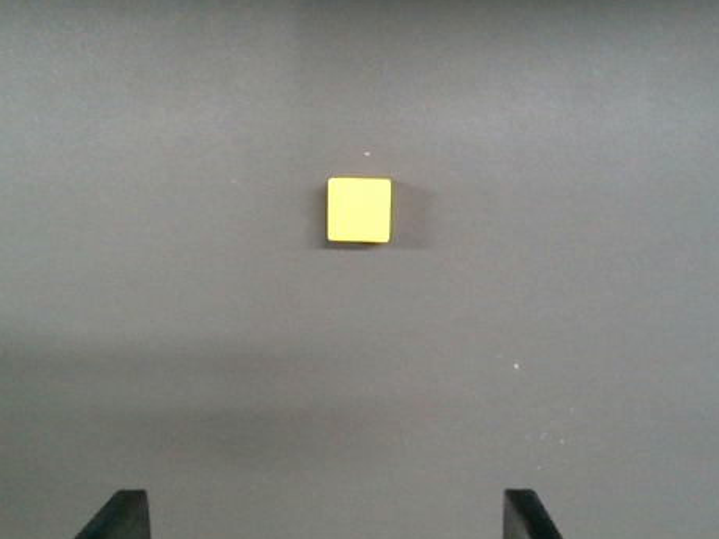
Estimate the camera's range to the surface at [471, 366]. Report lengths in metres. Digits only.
0.553
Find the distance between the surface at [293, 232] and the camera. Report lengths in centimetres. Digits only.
54.2
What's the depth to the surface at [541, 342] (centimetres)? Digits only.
54.6
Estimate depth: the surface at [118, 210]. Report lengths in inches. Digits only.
21.5
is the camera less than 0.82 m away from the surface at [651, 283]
Yes.
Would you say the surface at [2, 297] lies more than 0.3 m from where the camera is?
Yes.
